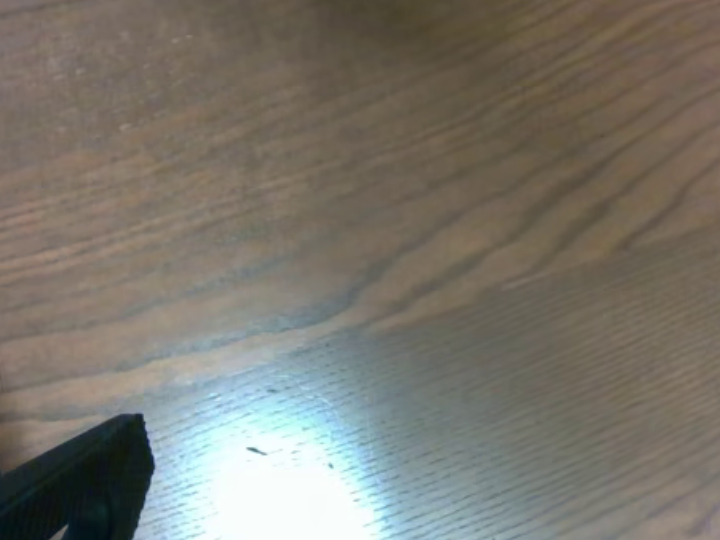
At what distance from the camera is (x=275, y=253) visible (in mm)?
266

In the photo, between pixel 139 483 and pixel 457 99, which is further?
pixel 457 99

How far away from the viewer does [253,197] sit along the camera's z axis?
26.3cm

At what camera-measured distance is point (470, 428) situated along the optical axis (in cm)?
28.0

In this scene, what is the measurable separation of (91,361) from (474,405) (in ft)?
0.654

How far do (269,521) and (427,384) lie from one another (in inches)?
4.43

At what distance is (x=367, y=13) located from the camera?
0.838 feet

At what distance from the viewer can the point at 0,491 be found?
0.066 meters

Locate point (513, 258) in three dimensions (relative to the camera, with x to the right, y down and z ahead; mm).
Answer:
(82, -6, 271)

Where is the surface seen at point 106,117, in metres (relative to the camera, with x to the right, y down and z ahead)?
(-0.122, -0.073, 0.256)

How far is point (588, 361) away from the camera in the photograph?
10.96 inches

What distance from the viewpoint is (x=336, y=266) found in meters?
0.268

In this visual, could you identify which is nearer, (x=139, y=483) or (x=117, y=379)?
(x=139, y=483)

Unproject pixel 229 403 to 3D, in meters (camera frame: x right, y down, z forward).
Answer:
(-0.067, 0.069, 0.273)

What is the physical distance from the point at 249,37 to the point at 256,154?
2.20 inches

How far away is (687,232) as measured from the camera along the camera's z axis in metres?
0.273

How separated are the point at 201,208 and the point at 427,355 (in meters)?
0.137

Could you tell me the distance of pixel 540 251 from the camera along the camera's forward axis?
0.889ft

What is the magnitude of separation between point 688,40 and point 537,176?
10.9 centimetres

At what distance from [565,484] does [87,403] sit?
0.857 feet

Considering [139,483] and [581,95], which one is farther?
[581,95]
